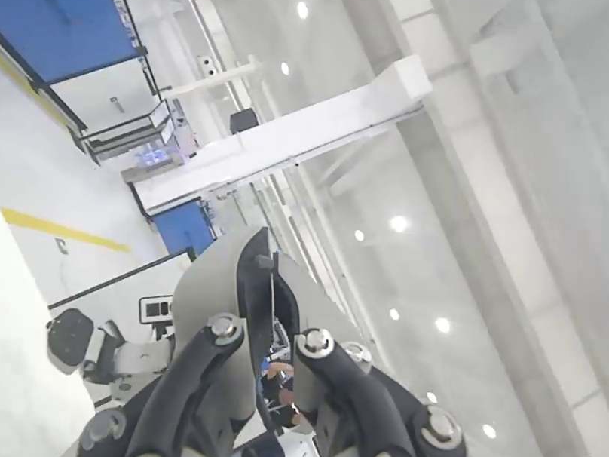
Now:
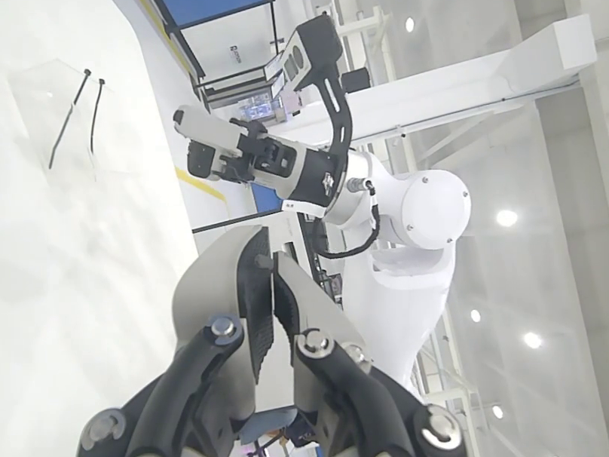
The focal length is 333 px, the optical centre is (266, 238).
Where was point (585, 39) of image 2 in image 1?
[419, 74]
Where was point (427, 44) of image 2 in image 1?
[304, 84]
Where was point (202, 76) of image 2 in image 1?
[84, 129]
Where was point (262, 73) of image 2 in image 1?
[149, 121]
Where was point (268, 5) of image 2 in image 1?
[142, 58]
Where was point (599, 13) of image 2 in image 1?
[425, 53]
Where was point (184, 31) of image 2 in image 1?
[54, 86]
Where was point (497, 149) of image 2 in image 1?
[376, 166]
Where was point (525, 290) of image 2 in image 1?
[425, 284]
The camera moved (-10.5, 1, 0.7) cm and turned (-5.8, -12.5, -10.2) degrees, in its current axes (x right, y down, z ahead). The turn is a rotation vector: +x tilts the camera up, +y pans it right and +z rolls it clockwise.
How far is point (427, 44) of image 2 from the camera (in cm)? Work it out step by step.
Match in image 1: (304, 84)
Lens distortion: small
Corrected for the turn = (304, 84) rotated by (5.8, 12.5, 10.2) degrees = (419, 47)
Disparity in x = 419 - 427 = -8 px, too small to triangulate
Depth ≈ 387.7 cm
